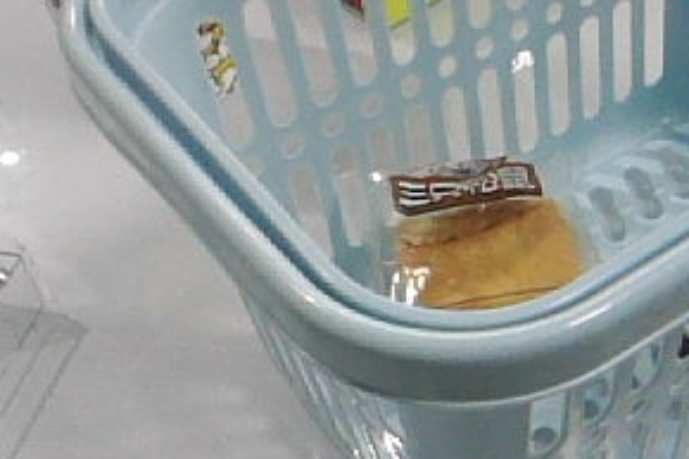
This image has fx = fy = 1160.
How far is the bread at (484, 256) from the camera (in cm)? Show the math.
Actual span ≈ 7.5 cm
Endpoints: (399, 274), (576, 238)
Span in the image = √((576 − 399)² + (274 − 238)²) = 181 px
Depth = focal length × actual span / span in the image = 1160 × 7.5 / 181 = 48.1 cm
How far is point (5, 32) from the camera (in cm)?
68.0
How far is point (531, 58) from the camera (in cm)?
51.0
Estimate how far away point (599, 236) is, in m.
0.537
